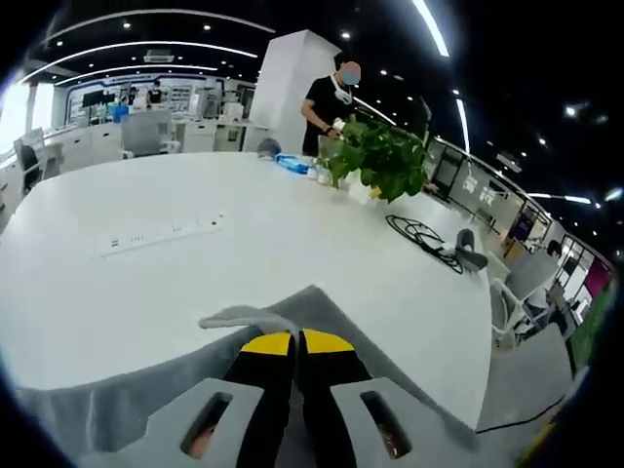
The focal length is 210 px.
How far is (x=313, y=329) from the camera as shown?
24.3 cm

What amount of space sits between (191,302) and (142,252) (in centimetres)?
13.6

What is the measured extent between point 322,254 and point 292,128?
10.300 feet

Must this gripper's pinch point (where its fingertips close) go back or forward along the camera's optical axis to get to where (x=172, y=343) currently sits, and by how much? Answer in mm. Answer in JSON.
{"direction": "forward", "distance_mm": 44}

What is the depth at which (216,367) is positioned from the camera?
0.167 metres

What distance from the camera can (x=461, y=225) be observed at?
1061 mm

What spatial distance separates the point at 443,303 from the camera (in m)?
0.353

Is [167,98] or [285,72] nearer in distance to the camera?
[285,72]

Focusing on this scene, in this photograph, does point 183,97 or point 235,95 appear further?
point 235,95

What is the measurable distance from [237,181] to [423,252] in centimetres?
59.7

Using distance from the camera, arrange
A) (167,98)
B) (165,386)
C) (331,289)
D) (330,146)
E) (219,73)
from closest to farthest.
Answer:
(165,386) → (331,289) → (330,146) → (167,98) → (219,73)

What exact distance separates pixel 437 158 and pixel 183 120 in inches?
231.63

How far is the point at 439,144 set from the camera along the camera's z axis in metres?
4.420

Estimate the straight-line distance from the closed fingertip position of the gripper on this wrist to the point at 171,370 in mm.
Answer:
159

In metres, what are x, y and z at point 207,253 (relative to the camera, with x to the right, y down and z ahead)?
(-0.157, 0.028, 0.305)

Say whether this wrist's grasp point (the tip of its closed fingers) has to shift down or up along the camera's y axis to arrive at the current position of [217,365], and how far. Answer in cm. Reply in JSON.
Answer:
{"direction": "down", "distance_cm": 8.2}

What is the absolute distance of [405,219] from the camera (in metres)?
0.712

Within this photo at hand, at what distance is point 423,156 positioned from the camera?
23.53 inches

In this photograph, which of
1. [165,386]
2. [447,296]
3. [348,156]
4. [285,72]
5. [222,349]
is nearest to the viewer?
[165,386]

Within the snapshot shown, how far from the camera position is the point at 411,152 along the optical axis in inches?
22.35

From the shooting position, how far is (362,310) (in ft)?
0.964

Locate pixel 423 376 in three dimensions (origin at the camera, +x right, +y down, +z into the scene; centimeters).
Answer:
(16.6, 19.6, 20.2)

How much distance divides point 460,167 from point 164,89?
862.4 centimetres

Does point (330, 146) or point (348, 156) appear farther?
point (330, 146)

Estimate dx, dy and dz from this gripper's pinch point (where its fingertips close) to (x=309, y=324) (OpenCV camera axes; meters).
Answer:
(0.009, 0.062, 0.126)

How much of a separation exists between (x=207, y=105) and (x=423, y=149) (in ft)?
10.718

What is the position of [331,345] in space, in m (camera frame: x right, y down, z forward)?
(0.012, 0.052, 0.088)
